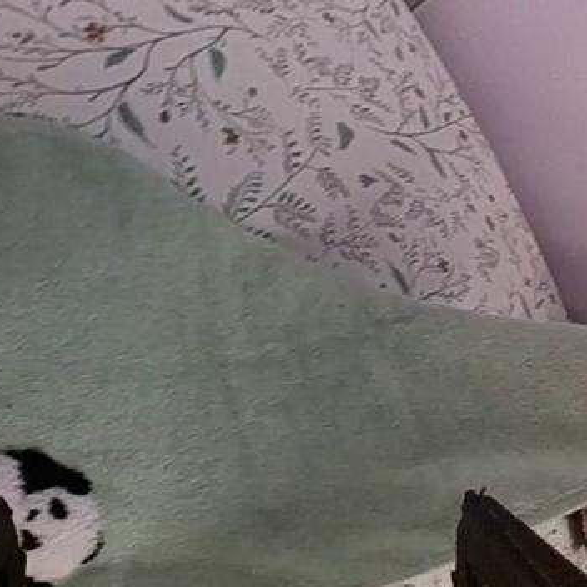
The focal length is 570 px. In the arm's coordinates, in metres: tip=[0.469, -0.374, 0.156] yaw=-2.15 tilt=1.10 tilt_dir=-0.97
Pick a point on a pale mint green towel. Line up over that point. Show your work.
Pale mint green towel: pixel (280, 427)
Going straight down, the gripper lands at: (21, 524)
Gap right in the picture ≈ 0.130 m
Gap up in the picture ≈ 0.059 m
Picture right, in the arm's axes = (cos(yaw), sin(yaw)) = (cos(-2.15), sin(-2.15)) = (-0.547, -0.837)
Picture up, in the arm's axes = (-sin(yaw), cos(yaw)) = (0.837, -0.547)
Move = gap right * picture right + gap up * picture up = 0.130 * (-0.547, -0.837) + 0.059 * (0.837, -0.547) = (-0.022, -0.141) m
New position = tip + move = (0.469, -0.374) + (-0.022, -0.141) = (0.447, -0.515) m
Length of the move = sqrt((-0.022)^2 + (-0.141)^2) = 0.143 m
Lined up before the move (within 0.02 m)? 0.143 >= 0.02, so no
